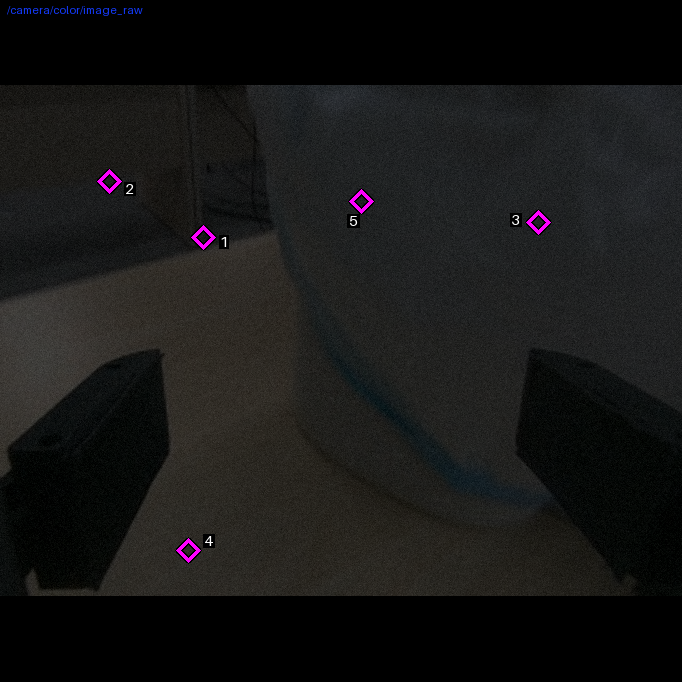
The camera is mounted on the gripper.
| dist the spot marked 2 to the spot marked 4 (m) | 2.28 |
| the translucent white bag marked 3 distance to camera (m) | 0.15 |
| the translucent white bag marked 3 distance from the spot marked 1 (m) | 1.76 |
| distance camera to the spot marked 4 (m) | 0.25 |
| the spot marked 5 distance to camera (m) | 0.17 |
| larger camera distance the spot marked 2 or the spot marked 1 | spot marked 2 |
